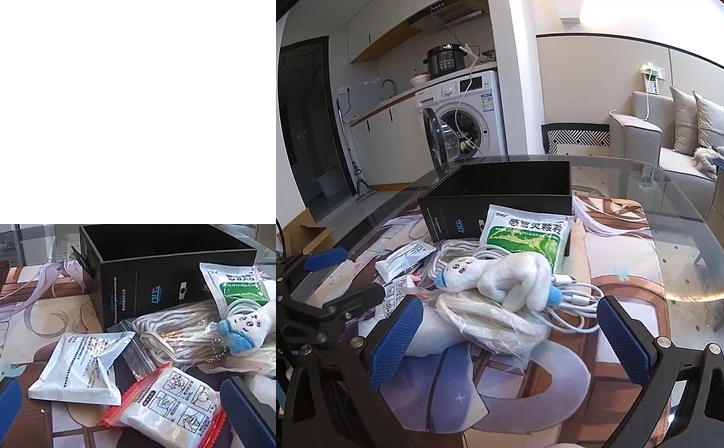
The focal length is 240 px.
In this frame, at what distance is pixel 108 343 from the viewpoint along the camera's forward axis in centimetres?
20.0

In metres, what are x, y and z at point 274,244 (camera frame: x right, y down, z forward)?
(0.556, -0.347, 0.776)

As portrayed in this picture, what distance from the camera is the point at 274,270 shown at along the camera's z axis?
14.69 inches

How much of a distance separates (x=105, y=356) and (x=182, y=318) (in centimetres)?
7.9

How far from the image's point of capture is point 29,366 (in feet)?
0.621

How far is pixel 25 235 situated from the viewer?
47.1 cm

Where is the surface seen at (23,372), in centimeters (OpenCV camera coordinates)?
(-9.6, 3.3, 18.4)

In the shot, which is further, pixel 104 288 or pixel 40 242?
pixel 40 242

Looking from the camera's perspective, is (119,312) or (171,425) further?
(119,312)

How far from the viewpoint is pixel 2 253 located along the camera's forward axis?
38.3 centimetres

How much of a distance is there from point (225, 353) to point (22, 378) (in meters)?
0.164

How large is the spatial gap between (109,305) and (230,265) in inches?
5.29

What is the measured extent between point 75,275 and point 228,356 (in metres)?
0.234

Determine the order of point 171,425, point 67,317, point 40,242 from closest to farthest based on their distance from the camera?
point 171,425 < point 67,317 < point 40,242

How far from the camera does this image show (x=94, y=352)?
19.2 cm

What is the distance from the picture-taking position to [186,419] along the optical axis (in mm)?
134

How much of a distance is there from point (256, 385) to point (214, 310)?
98 millimetres

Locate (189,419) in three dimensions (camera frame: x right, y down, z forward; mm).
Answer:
(32, 51, 134)

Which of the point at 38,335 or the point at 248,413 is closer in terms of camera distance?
the point at 248,413

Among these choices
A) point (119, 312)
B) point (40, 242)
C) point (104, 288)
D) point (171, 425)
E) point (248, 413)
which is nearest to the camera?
point (248, 413)

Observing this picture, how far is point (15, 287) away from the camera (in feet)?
0.934

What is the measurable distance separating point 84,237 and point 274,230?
0.852 metres

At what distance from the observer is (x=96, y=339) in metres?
0.207
